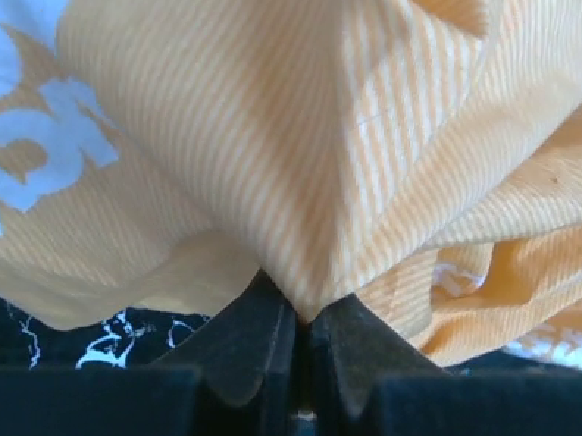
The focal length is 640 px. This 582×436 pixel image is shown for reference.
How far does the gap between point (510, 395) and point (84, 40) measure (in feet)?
0.413

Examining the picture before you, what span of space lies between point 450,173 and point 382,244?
26mm

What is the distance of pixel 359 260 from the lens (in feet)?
0.365

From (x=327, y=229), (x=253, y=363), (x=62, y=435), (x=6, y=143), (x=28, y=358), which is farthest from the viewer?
(x=28, y=358)

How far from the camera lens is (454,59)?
4.86 inches

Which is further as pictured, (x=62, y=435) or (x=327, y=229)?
(x=327, y=229)

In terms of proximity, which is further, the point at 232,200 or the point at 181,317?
the point at 181,317

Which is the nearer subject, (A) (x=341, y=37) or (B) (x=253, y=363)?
(B) (x=253, y=363)

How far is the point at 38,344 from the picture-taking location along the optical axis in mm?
313

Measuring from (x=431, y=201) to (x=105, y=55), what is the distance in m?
0.074

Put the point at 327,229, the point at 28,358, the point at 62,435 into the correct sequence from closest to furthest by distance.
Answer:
1. the point at 62,435
2. the point at 327,229
3. the point at 28,358

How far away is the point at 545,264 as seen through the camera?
1.001 ft

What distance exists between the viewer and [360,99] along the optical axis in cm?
11.4

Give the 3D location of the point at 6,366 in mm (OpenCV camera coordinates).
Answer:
(-136, 71, 312)

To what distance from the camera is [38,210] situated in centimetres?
18.5

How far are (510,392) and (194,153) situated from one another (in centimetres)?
9.5

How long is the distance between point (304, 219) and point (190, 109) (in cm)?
3.3

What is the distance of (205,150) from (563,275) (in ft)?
0.775

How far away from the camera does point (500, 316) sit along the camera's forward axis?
0.310m

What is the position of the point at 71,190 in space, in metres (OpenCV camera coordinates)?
(-0.062, -0.008, 0.181)

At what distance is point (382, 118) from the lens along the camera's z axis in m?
0.115

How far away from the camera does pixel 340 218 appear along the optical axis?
0.109 meters

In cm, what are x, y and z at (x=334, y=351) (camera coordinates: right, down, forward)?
(0.6, 1.8, 8.7)
